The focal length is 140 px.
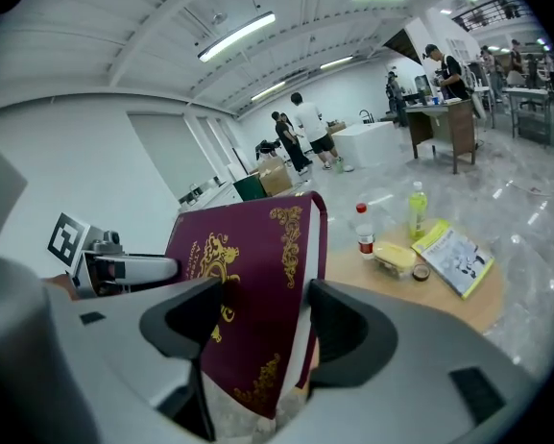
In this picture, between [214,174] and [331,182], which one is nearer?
[331,182]

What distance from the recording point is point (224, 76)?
190.0cm

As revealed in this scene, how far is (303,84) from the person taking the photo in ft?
11.785

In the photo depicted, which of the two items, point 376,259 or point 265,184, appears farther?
point 265,184

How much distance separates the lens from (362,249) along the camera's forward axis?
488 millimetres

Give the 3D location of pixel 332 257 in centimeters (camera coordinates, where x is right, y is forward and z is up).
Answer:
(23.8, 60.0, -15.2)

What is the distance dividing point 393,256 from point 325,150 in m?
2.824

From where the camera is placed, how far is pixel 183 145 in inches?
85.47

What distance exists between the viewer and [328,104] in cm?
399.7

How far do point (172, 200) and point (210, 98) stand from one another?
3.207m

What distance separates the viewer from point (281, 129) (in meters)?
2.820

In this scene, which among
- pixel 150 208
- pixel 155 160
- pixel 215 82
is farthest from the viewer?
pixel 215 82

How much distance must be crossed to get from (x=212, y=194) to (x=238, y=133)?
394.1 cm

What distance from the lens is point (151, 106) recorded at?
1.376m

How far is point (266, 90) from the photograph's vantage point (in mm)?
3338

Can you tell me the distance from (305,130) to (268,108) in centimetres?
300.5

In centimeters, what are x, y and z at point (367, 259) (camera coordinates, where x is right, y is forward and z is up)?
(34.3, 50.6, -14.6)

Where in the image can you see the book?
(249,274)
